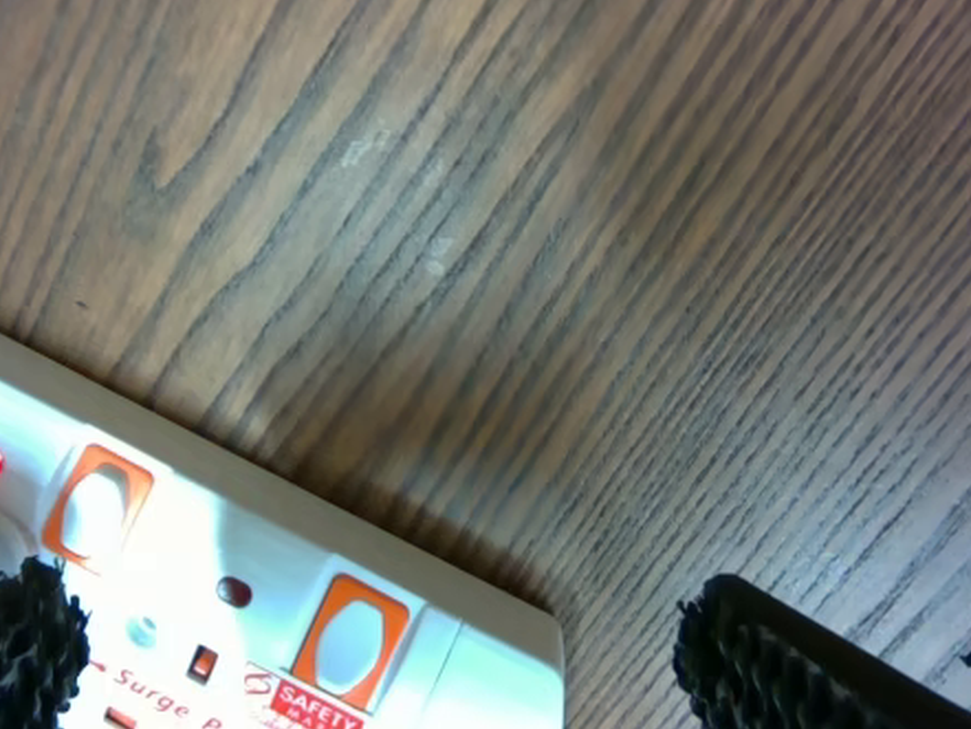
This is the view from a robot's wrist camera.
- Is the red printed label at (307, 710) beyond where the jaws end up after a 3.6cm advance along their pointing direction?
- No.
- Is the white power strip beyond where the jaws end up after a 1cm advance along their pointing direction?
- Yes.
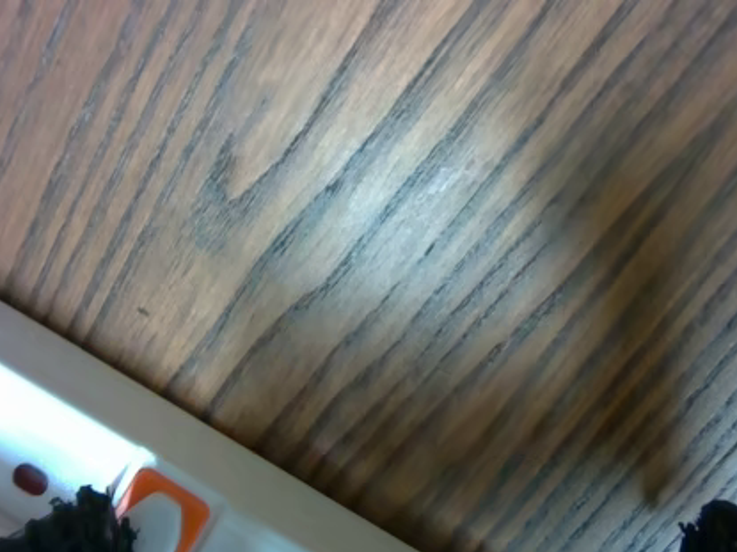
- Is the white power strip beyond where the jaws end up after a 3cm advance along their pointing direction?
- No.
